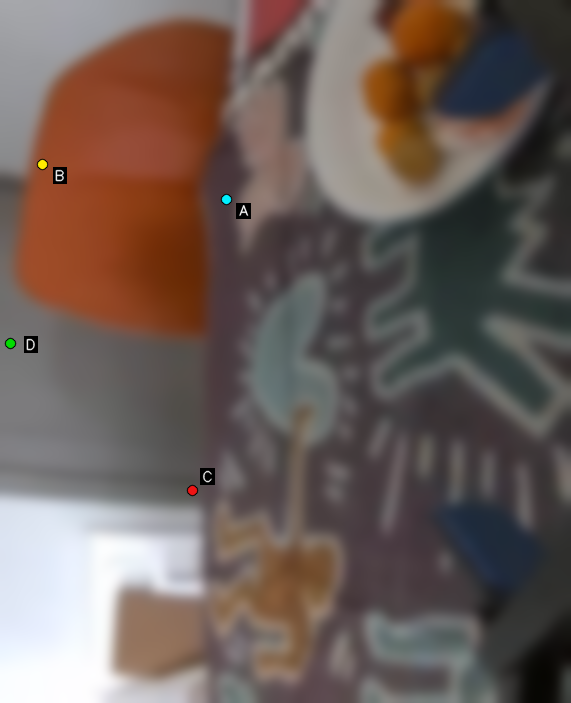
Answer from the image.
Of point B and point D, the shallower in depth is point B.
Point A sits 58 centimeters from the camera.
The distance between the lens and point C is 177 centimeters.
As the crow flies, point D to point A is 123 centimeters.
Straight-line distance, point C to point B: 114 centimeters.
